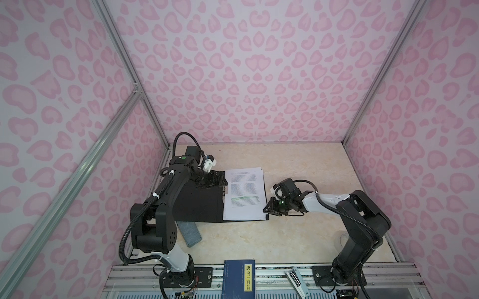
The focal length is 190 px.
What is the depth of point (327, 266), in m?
0.771
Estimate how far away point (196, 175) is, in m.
0.718
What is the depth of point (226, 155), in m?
1.171
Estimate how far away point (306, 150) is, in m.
1.205
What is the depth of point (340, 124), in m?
1.164
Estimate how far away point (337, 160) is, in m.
1.145
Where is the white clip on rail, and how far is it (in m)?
(293, 273), 0.737 m
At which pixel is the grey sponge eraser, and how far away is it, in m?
(192, 236), 0.826 m
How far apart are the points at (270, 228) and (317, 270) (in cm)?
25.0
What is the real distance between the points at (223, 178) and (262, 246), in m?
0.350
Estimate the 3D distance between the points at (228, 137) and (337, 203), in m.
0.835
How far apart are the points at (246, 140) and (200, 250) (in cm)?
70.9
